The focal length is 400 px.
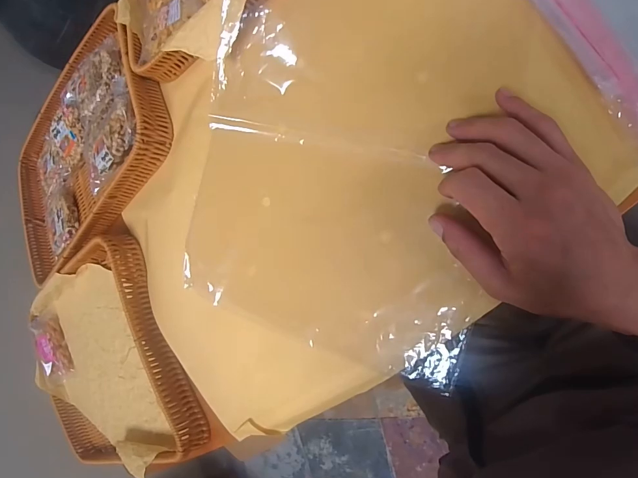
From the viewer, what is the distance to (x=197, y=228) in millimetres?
353

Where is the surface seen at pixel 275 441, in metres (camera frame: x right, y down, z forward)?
(-0.171, 0.674, 1.216)

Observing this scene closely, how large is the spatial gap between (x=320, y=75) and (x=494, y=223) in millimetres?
183

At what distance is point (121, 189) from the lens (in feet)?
1.276

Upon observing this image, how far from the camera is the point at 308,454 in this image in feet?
3.825

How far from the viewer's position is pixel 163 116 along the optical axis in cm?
37.8

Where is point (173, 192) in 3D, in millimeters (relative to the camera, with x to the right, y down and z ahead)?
(-144, -43, 371)

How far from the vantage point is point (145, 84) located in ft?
1.246

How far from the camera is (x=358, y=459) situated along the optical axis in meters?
1.083

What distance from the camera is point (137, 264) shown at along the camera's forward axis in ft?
1.314

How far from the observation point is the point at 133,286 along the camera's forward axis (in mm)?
387

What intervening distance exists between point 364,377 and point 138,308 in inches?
9.33

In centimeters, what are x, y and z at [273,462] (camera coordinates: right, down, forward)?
(-18.8, 77.1, 123.2)

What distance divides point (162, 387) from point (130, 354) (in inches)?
3.55

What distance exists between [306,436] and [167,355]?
95.9 centimetres

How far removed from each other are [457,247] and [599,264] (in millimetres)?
87

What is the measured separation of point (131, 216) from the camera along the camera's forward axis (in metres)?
0.412
